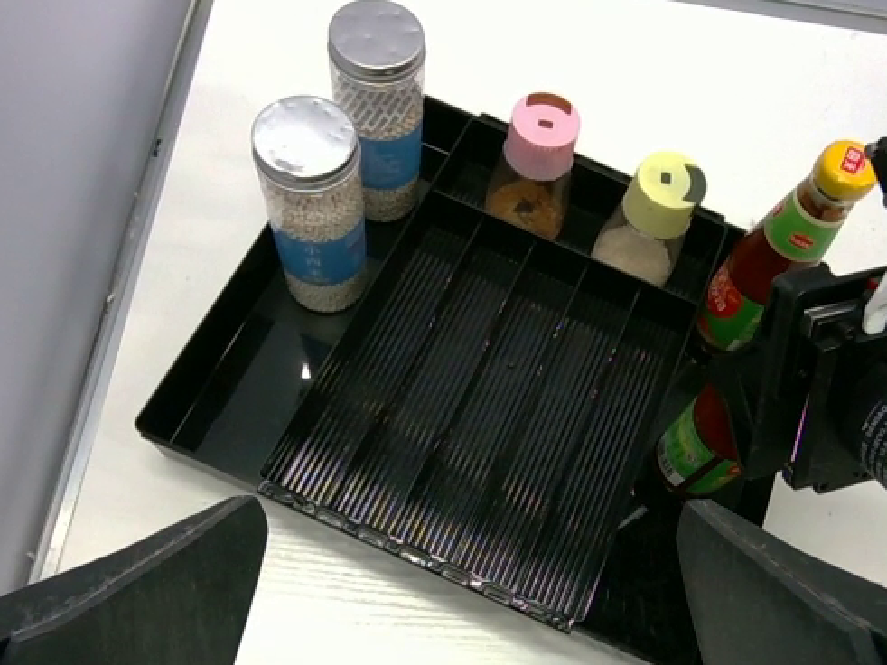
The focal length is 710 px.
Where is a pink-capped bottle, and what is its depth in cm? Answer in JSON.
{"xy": [528, 194], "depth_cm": 49.8}
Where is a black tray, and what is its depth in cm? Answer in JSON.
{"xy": [472, 429], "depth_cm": 48.1}
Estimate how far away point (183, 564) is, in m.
0.11
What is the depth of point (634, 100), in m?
0.62
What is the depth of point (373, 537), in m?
0.41
